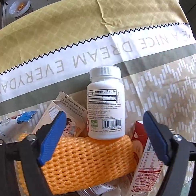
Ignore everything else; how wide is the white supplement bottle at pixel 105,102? 0.043 m.
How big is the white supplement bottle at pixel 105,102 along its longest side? 0.082 m.
